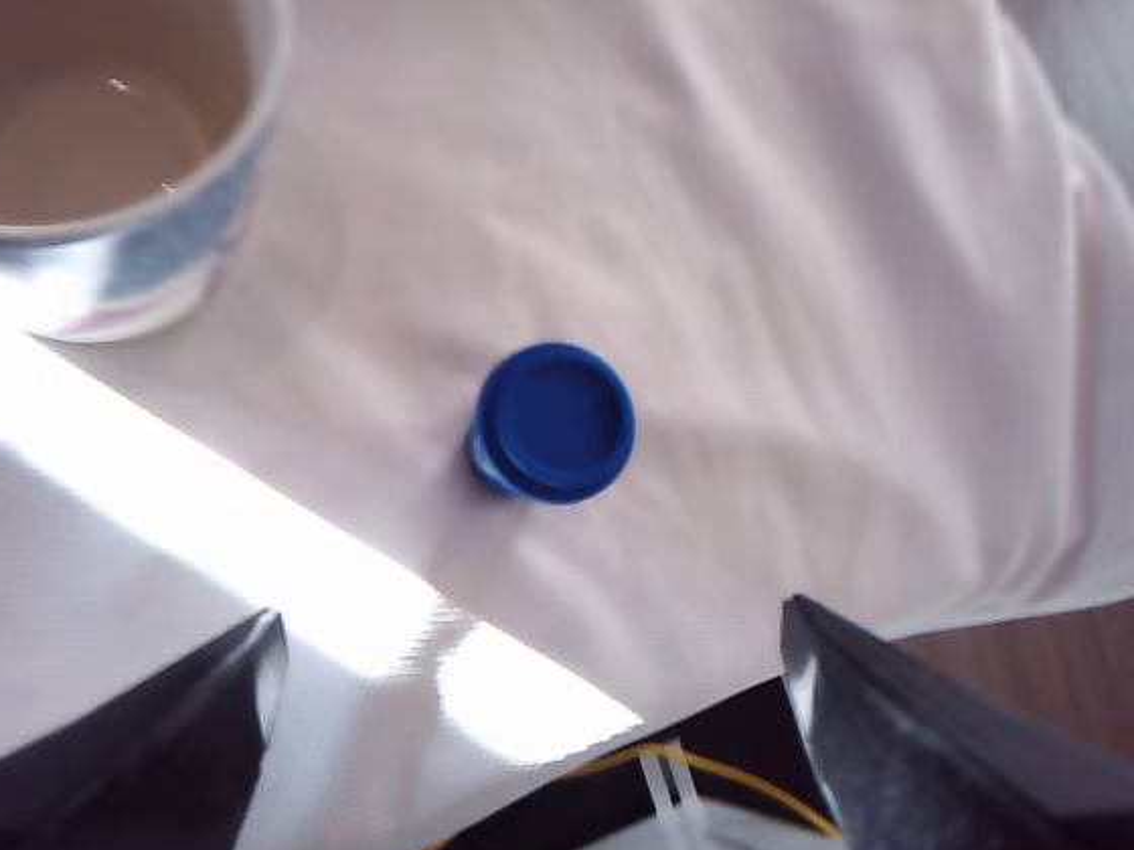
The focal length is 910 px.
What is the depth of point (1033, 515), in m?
0.273
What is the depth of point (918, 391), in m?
0.262
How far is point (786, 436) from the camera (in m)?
0.246
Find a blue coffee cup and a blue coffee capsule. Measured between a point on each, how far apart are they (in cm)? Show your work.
Blue coffee cup: at (63, 126), depth ~ 20.4 cm
Blue coffee capsule: at (553, 419), depth ~ 19.1 cm
Offset across the image ~ 12.6 cm
Depth offset = 20.4 - 19.1 = 1.3 cm
Distance = sqrt(offset across the image**2 + depth offset**2) = sqrt(12.6**2 + 1.3**2) = 12.7 cm
